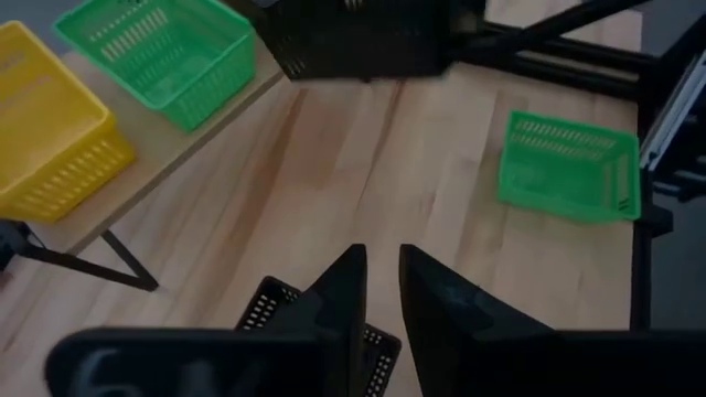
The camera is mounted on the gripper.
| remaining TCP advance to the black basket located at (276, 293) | 22.8cm |
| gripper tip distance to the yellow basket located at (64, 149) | 27.0cm |
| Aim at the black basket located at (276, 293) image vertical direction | Down |
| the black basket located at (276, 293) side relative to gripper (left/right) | Left |
